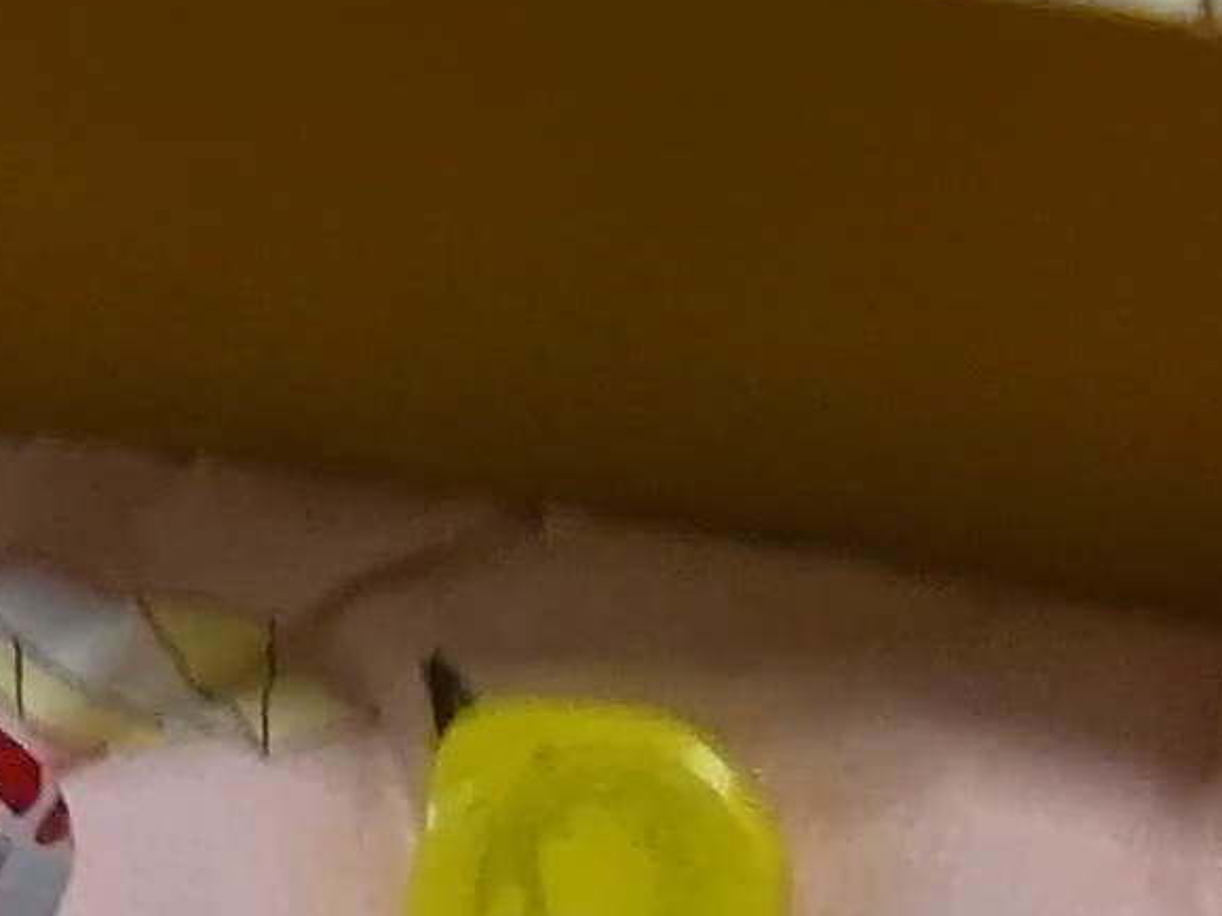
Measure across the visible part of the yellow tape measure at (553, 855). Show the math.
Actual size ≈ 4.9 cm
Endpoints: (416, 836), (790, 888)
Size in the image = √((790 - 416)² + (888 - 836)²) = 378 px
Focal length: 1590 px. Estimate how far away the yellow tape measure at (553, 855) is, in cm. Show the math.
Depth = focal length · actual size / size in the image = 1590 · 4.9 / 378 = 20.6 cm
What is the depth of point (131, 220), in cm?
20.2
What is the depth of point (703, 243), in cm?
18.3
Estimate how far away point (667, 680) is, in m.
0.23
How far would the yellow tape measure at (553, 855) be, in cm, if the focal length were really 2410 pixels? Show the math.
Depth = focal length · actual size / size in the image = 2410 · 4.9 / 378 = 31.2 cm
